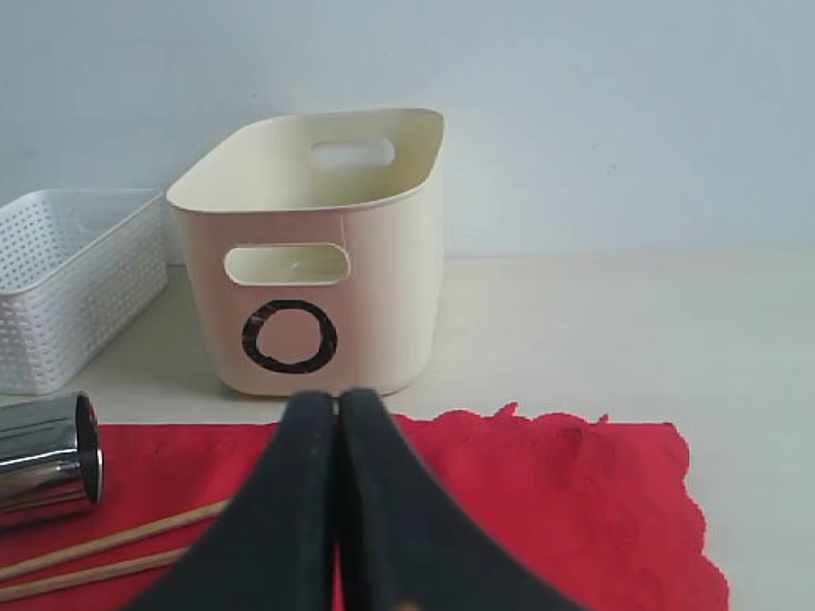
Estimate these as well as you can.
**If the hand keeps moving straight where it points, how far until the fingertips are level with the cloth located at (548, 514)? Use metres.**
0.216m

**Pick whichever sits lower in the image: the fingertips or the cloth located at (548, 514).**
the cloth located at (548, 514)

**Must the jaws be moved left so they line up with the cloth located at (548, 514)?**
no

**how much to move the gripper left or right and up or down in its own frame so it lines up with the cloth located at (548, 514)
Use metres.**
right: 0.113m and down: 0.196m

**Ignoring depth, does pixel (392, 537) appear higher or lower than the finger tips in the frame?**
lower

